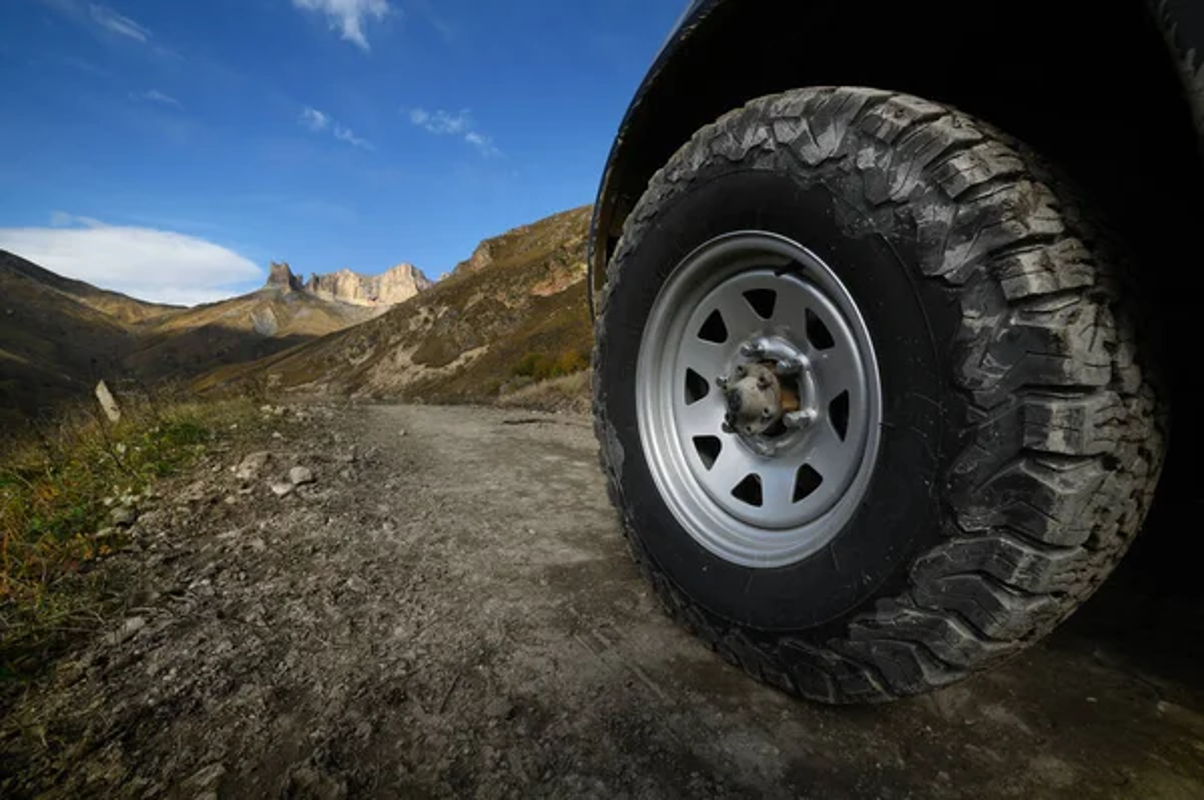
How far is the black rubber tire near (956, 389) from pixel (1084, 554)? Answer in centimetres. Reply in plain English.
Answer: My estimate is 21.2 cm.
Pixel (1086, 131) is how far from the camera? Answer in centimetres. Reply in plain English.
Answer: The depth is 89.7 cm.
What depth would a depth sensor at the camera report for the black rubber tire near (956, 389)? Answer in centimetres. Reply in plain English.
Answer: Roughly 73.0 cm.
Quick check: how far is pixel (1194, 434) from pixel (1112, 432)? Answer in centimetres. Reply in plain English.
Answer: I get 28.7 cm.
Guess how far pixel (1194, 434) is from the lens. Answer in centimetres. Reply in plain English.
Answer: The camera is 86.3 cm from pixel (1194, 434).
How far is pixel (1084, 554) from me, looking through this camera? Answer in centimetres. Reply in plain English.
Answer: 70.9 cm from the camera.
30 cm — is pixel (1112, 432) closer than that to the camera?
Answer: No.
